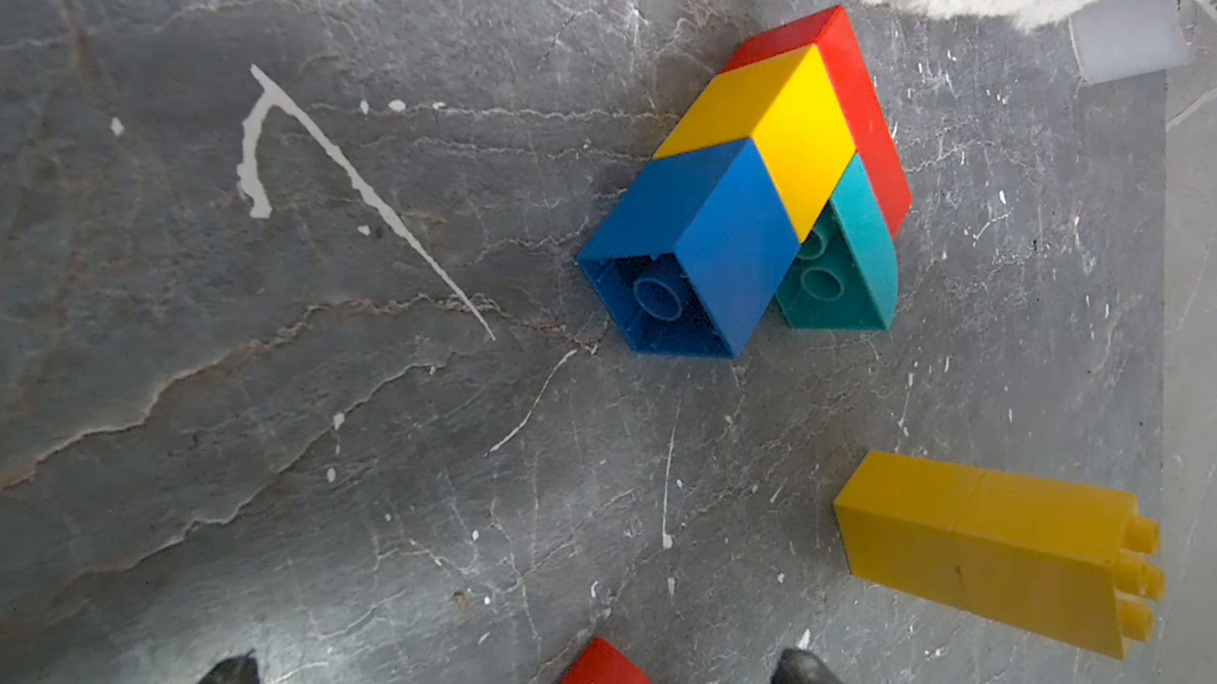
Hey, how wide's the joined yellow bricks near 990,548? Report lengths in m. Probably around 0.044 m.
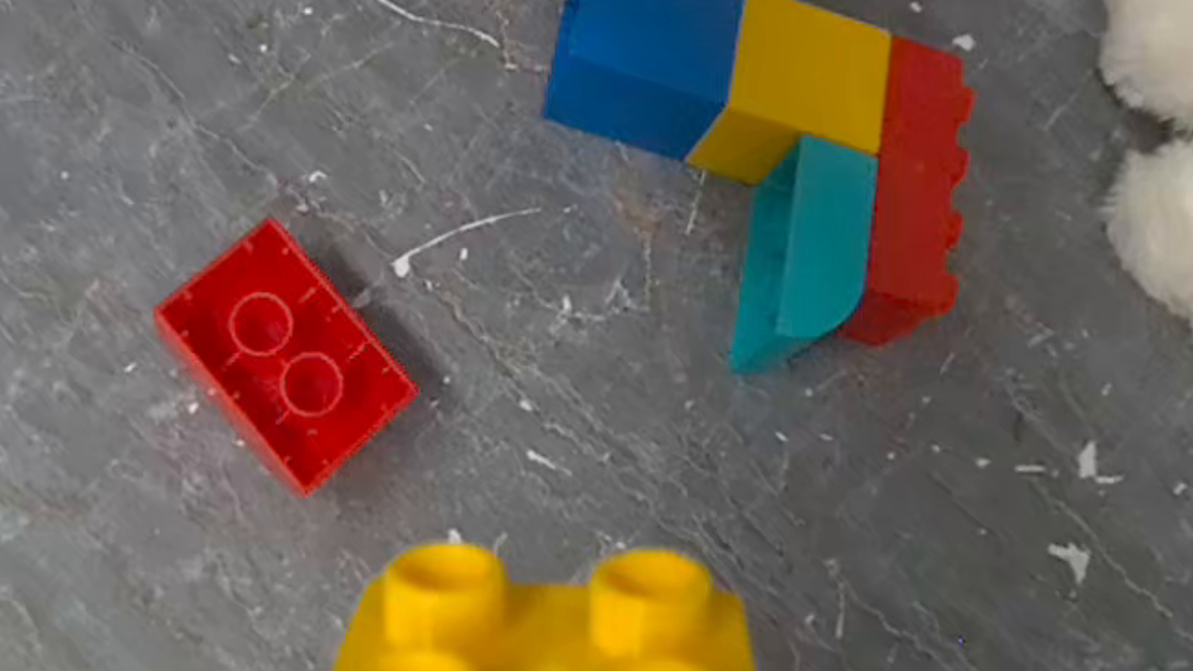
Hey, how wide's the red brick near 287,355? Report lengths in m. Probably around 0.032 m.
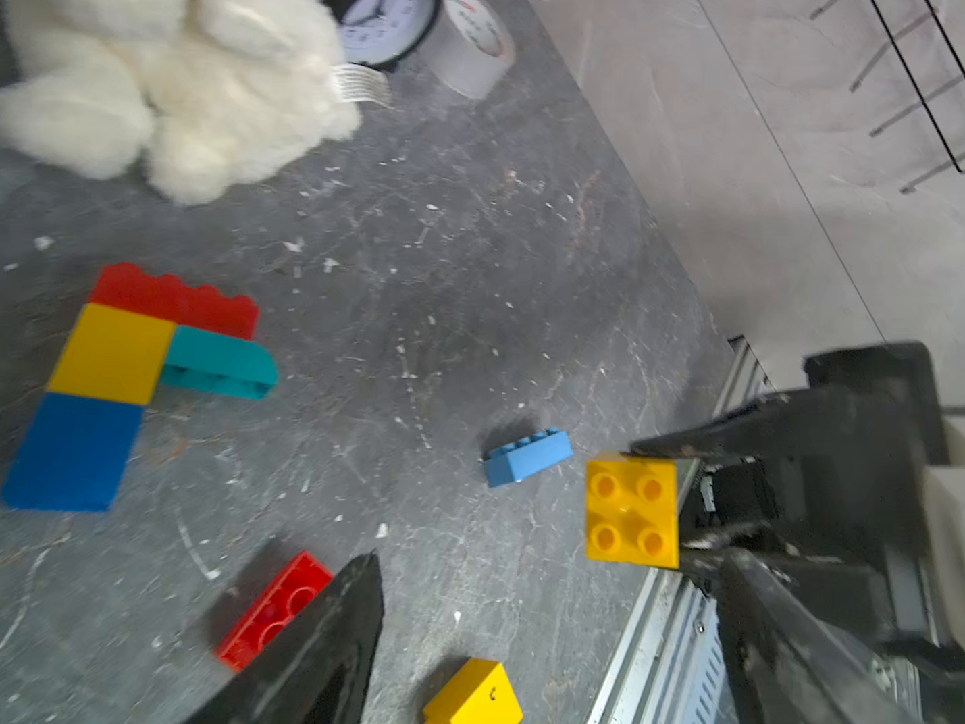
Hey, how wide's the yellow brick near 631,508? Report lengths in m. Probably around 0.030 m.
